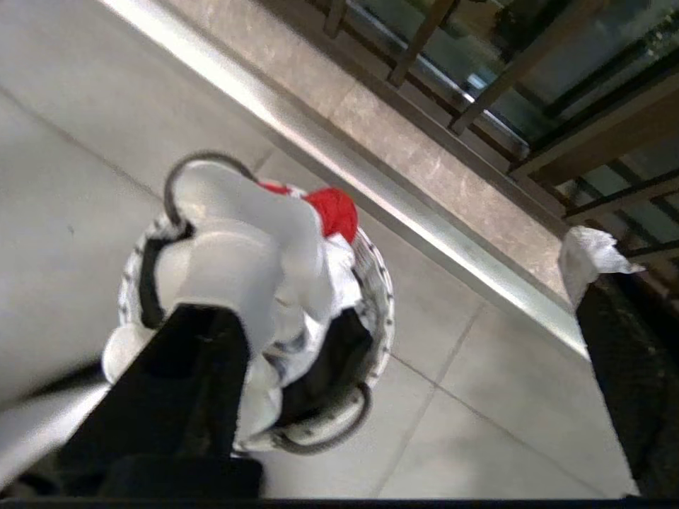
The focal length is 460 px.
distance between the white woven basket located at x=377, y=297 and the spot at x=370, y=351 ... 70 millimetres
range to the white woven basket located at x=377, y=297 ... 586 millimetres
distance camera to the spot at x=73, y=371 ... 786 millimetres
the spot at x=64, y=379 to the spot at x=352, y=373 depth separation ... 205 millimetres
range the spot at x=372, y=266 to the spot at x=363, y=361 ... 121 millimetres
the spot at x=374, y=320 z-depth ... 581 millimetres
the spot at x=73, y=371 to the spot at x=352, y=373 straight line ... 511 millimetres
